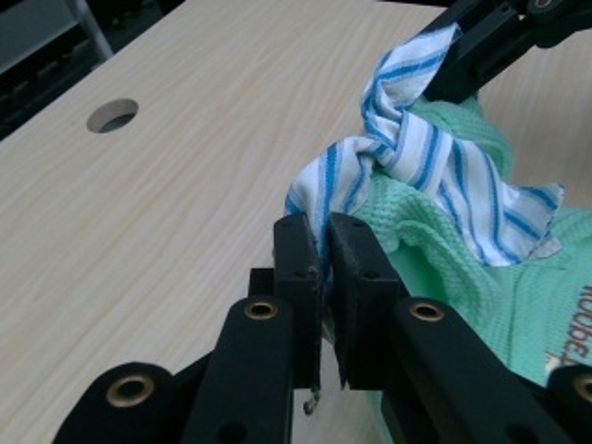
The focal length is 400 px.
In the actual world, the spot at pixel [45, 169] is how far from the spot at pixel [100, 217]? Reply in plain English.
My estimate is 3.6 inches.
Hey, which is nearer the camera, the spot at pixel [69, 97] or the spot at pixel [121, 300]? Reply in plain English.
Pretty sure it's the spot at pixel [121, 300].
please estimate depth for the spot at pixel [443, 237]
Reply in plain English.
4.2 inches or so.
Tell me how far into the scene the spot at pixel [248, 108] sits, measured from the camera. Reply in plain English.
Approximately 13.5 inches.
